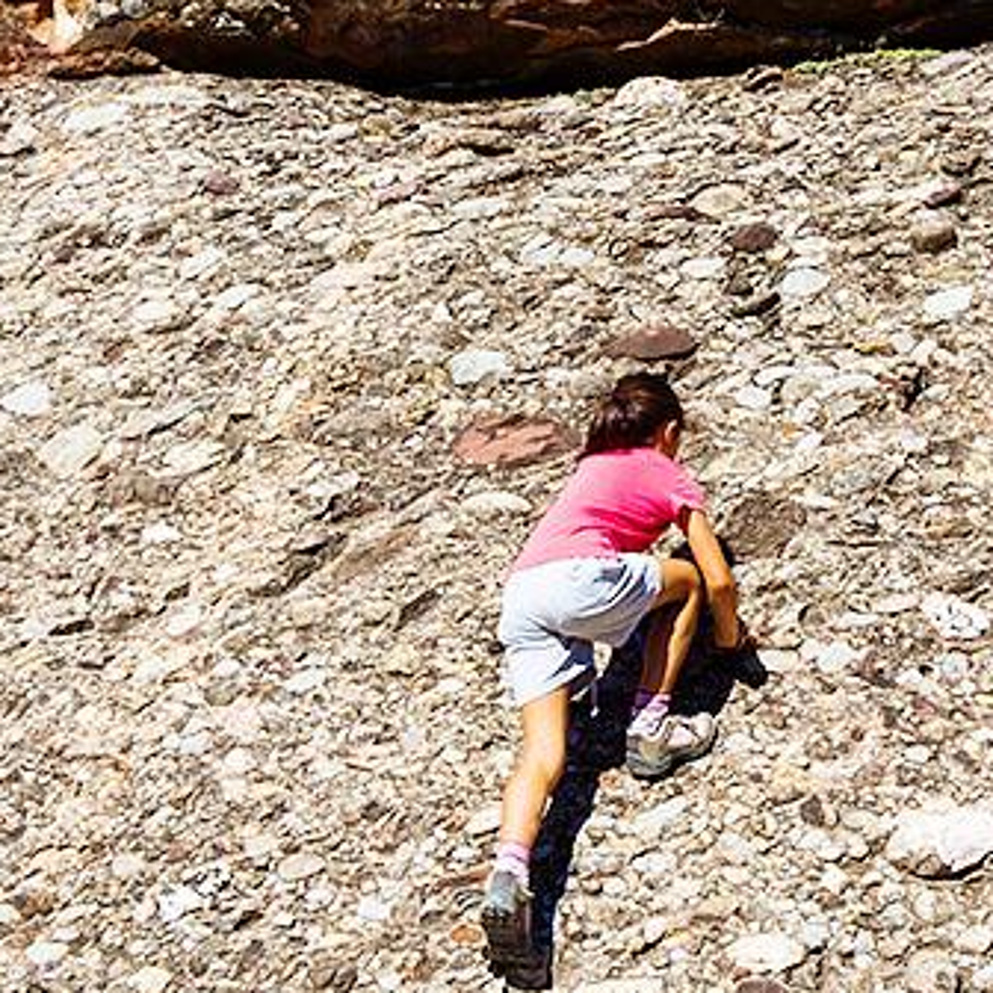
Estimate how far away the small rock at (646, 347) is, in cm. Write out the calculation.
Endpoints: (604, 345), (699, 345)
True span ≈ 27.8 cm
Span in pixels = 699 - 604 = 95 px
Focal length ≈ 2190 px
Depth = focal length × true span / span in pixels = 2190 × 27.8 / 95 = 640.9 cm
